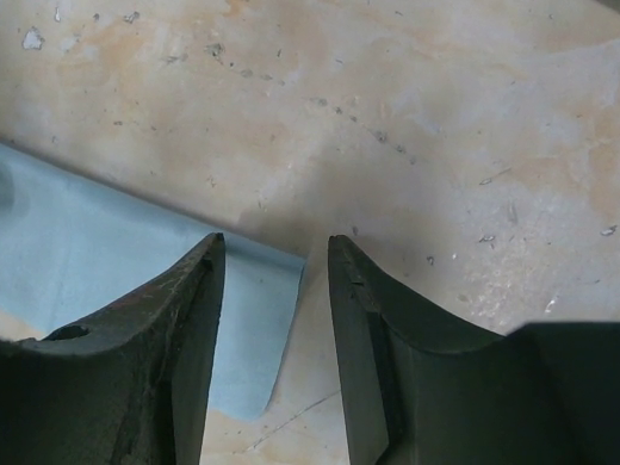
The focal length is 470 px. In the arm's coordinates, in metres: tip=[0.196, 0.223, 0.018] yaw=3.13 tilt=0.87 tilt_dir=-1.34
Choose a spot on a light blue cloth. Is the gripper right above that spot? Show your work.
Light blue cloth: at (69, 243)
Spot straight below the gripper: (283, 242)
Gap right in the picture ≈ -0.084 m
Gap up in the picture ≈ -0.005 m
Picture right, in the arm's axes = (cos(yaw), sin(yaw)) = (cos(3.13), sin(3.13)) = (-1.000, 0.012)
Picture up, in the arm's axes = (-sin(yaw), cos(yaw)) = (-0.012, -1.000)
Move = gap right · picture right + gap up · picture up = -0.084 · (-1.000, 0.012) + (-0.005) · (-0.012, -1.000) = (0.084, 0.004) m
Goal = tip + move = (0.196, 0.223) + (0.084, 0.004) = (0.280, 0.227) m
Distance to move = √(0.084² + 0.004²) = 0.084 m
Lined up (within 0.02 m)? 0.084 ≥ 0.02, so no
